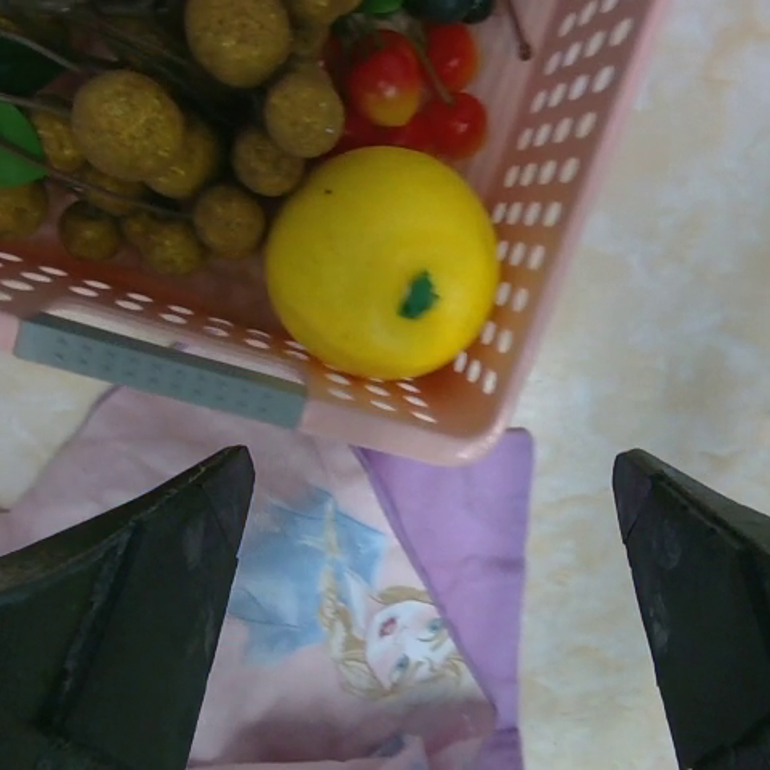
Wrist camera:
- Is the pink basket at column 559, row 105 further left than the gripper is?
- No
- How far away along the pointing direction is the yellow fruit at column 380, row 252 from the gripper fingertips? Give it in mm. Use a full sentence.
- Projected onto the approach axis, the distance from the fingertips to the yellow fruit at column 380, row 252 comes to 70 mm.
- The pink basket at column 559, row 105: still ahead of the fingertips after they advance 60 mm in the direction they face?
- Yes
- need to line the fingers up with the yellow fruit at column 380, row 252, which way, left or right? Use a full sentence.
- With the gripper as reference, the yellow fruit at column 380, row 252 sits to the left.
